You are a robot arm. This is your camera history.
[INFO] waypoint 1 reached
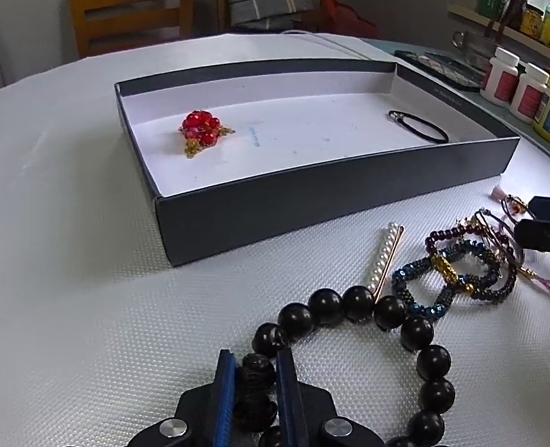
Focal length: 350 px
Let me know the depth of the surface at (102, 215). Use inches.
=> Close to 7.1 inches.
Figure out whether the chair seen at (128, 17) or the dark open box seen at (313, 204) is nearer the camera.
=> The dark open box, I think.
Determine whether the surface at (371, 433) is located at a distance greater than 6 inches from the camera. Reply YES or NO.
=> NO
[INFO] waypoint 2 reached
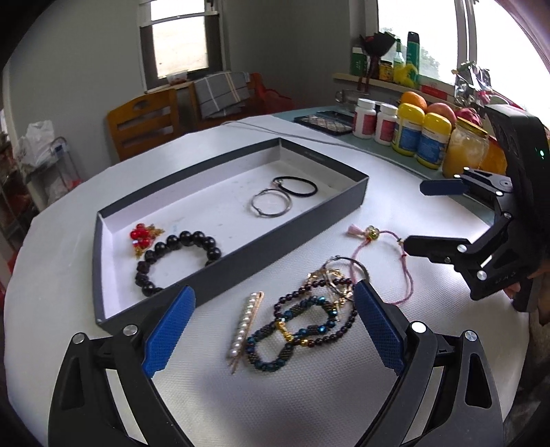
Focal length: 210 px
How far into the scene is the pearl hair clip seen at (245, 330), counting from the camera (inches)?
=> About 5.5 inches.
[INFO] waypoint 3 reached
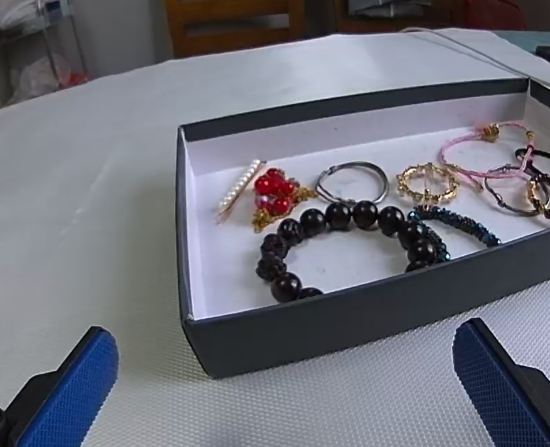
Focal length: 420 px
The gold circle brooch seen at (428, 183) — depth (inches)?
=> 10.1 inches or so.
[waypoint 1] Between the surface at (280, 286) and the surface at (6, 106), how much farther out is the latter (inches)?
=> Estimated 6.9 inches.
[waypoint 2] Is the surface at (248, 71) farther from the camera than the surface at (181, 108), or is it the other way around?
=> The surface at (248, 71) is farther.
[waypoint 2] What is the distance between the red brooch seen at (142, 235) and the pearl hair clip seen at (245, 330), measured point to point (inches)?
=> Roughly 5.9 inches.
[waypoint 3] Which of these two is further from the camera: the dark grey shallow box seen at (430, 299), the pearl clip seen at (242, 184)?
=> The pearl clip is further away.
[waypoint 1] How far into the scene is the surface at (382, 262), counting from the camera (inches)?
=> Close to 6.6 inches.
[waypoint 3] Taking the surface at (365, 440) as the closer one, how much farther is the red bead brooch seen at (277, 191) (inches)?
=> Around 4.0 inches deeper.
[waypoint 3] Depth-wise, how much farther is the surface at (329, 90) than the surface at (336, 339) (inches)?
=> by 9.2 inches
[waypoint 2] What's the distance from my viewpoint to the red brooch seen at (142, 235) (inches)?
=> 7.8 inches from the camera.
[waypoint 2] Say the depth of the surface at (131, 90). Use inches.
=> The camera is 30.7 inches from the surface at (131, 90).
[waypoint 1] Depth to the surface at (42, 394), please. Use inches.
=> I'd say 4.0 inches.
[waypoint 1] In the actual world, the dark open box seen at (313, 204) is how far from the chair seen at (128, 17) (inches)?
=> 45.2 inches
